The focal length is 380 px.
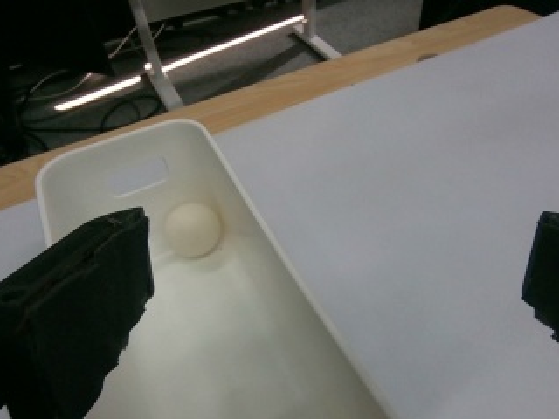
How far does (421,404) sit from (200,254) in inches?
6.95

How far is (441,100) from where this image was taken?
0.408m

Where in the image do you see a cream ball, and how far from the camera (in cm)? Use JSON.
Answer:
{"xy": [193, 229], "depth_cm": 27.1}

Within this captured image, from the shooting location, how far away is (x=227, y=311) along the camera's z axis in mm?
260

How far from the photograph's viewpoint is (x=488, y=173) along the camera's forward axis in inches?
12.99

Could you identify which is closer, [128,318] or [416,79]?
[128,318]

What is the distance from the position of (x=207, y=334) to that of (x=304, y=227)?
10.9 centimetres

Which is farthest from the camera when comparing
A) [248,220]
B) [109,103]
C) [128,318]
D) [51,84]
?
[51,84]

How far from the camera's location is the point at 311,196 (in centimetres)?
32.6

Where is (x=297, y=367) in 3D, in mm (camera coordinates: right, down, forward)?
(11, 96, 228)

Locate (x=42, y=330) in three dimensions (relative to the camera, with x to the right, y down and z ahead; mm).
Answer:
(-35, 18, 59)

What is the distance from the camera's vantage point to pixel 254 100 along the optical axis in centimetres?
46.8

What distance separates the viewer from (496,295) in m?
0.252

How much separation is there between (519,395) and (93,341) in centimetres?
23.9

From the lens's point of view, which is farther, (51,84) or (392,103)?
(51,84)

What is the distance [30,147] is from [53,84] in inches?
17.15

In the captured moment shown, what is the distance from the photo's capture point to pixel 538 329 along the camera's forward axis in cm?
23.4

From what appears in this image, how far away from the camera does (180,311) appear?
263 mm
